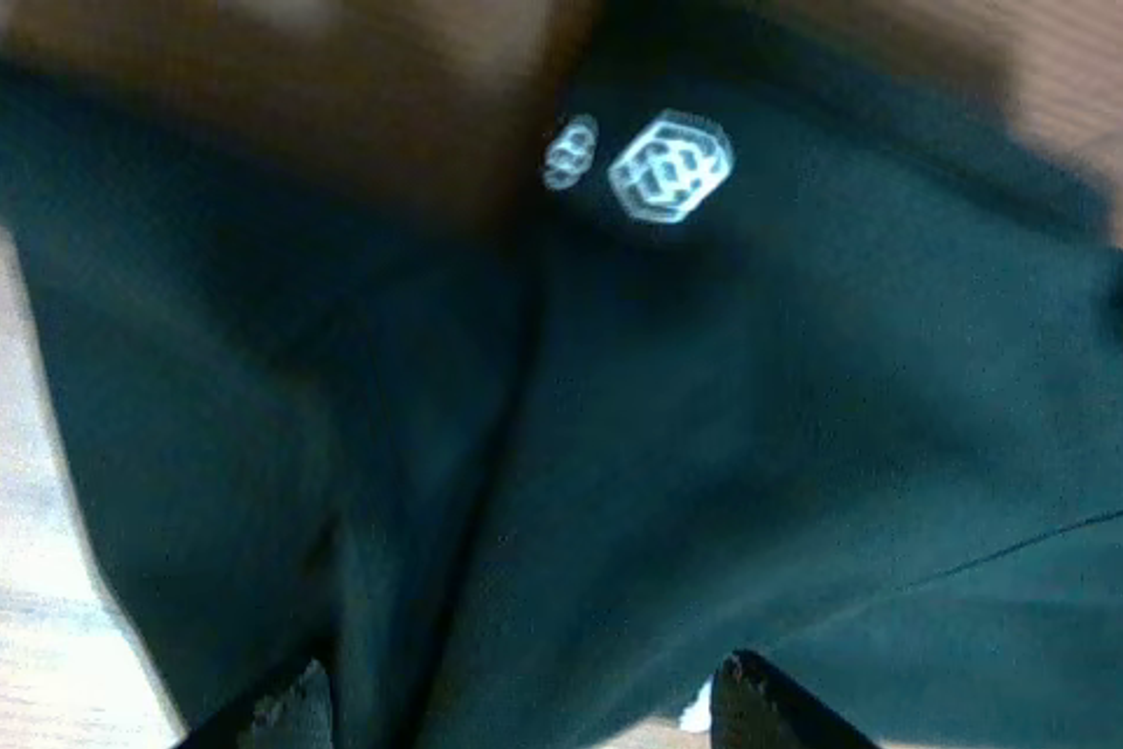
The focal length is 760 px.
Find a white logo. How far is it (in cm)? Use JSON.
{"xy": [674, 162], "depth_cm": 15.8}
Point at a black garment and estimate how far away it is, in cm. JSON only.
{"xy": [836, 429], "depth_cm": 18.7}
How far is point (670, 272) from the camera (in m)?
0.17
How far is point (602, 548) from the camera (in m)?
0.18
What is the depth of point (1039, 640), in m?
0.24
